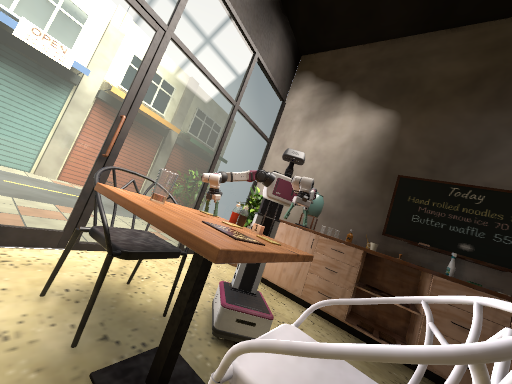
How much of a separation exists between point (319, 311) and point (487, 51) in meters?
4.014

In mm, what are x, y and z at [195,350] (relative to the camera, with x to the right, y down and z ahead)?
(-349, 915, 1149)

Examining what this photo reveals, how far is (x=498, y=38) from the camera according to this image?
2.616m

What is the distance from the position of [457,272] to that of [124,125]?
3.824 meters

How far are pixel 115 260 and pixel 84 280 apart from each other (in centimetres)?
48.6

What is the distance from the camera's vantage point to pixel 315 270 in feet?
7.893

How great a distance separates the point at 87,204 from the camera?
1.811m

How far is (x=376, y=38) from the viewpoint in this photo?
3427mm

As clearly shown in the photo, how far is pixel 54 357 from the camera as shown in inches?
33.05

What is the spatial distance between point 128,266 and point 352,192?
2.955 m

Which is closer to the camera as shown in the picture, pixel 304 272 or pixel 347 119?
pixel 304 272

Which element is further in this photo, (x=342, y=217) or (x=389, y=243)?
(x=342, y=217)

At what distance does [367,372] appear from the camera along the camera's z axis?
153.8cm

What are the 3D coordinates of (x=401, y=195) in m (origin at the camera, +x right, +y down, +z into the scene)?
(1.937, 0.047, 2.650)

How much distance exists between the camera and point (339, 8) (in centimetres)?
318.5

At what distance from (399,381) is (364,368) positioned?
289 mm

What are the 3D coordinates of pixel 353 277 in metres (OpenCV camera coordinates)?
(1.073, 0.941, 2.191)

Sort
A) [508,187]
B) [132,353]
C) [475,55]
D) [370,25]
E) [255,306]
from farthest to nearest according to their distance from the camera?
1. [370,25]
2. [475,55]
3. [508,187]
4. [255,306]
5. [132,353]

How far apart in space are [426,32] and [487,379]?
14.990 ft

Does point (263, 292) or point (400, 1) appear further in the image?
point (400, 1)

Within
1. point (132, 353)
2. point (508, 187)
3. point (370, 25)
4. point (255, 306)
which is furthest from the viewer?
point (370, 25)

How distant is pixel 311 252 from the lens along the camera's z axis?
248.8cm

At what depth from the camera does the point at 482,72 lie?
259.9 centimetres
